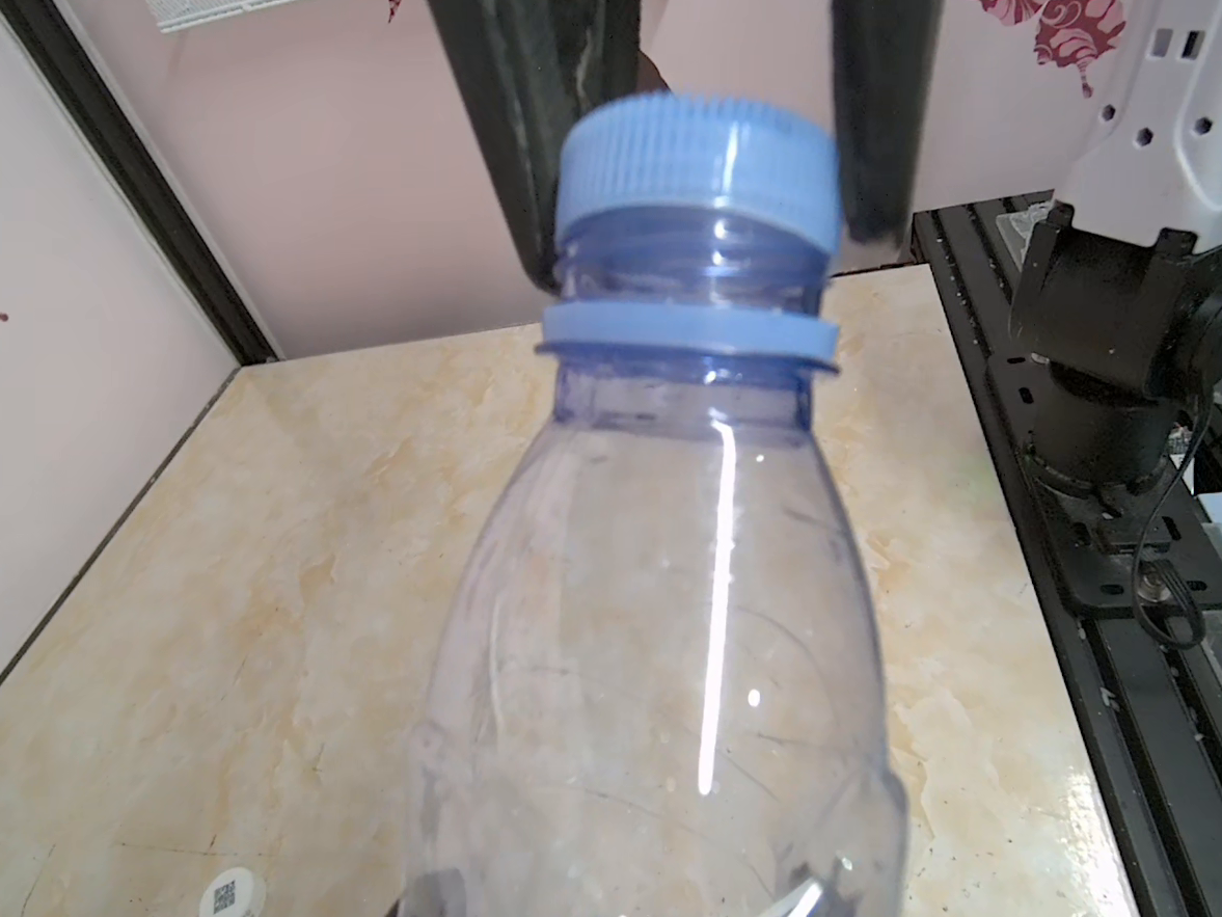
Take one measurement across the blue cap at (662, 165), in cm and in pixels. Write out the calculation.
True size ≈ 2.8 cm
Opposite edges: (561, 156), (838, 182)
Size in the image = √((838 − 561)² + (182 − 156)²) = 278 px
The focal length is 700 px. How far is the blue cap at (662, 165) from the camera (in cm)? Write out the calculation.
Distance from the camera = focal length × true size ÷ size in the image = 700 × 2.8 ÷ 278 = 7.1 cm
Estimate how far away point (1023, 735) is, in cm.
32.4
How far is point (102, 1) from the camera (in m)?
0.608
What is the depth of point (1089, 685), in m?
0.333
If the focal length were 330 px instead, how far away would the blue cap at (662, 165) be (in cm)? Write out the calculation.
Distance from the camera = focal length × true size ÷ size in the image = 330 × 2.8 ÷ 278 = 3.3 cm
